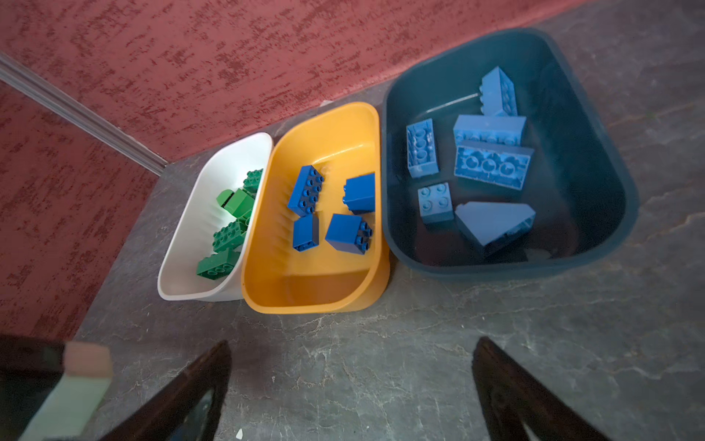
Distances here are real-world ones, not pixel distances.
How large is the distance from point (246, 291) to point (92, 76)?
0.606 metres

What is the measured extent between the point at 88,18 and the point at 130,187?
0.390 meters

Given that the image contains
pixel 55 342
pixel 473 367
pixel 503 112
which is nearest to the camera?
pixel 473 367

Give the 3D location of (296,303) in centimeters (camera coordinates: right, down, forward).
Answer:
(-6.1, 9.8, 29.1)

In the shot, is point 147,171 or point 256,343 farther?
point 147,171

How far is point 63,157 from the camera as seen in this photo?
1.865 ft

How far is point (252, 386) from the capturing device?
0.280m

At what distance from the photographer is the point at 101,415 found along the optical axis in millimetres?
367

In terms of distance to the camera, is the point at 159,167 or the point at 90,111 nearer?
the point at 90,111

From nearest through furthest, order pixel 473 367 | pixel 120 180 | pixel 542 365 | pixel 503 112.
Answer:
pixel 473 367
pixel 542 365
pixel 503 112
pixel 120 180

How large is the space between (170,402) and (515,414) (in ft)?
0.318

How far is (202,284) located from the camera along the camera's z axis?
377 millimetres

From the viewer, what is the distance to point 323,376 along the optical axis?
25.0cm

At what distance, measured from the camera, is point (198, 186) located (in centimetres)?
41.8

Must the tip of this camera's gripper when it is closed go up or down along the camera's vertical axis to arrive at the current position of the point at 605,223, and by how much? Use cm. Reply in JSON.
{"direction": "up", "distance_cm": 4.5}

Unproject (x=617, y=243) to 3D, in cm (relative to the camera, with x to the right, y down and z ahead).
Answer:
(15.7, 1.6, 14.4)

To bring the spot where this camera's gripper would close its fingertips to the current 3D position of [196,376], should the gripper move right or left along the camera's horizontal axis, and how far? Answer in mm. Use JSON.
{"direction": "left", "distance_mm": 46}

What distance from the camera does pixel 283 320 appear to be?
0.985 ft

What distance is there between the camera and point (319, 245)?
0.323 metres

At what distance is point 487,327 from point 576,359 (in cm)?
5.6

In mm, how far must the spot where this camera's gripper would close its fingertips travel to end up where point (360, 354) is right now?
169

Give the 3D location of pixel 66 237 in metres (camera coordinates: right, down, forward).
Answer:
(-0.638, 0.050, 0.558)

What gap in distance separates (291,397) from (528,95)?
0.395 metres

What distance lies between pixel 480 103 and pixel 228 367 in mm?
347

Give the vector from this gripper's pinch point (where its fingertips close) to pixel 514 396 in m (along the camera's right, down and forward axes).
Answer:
(0.048, -0.002, -0.024)

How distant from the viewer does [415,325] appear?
233 mm

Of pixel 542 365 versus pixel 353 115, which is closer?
pixel 542 365
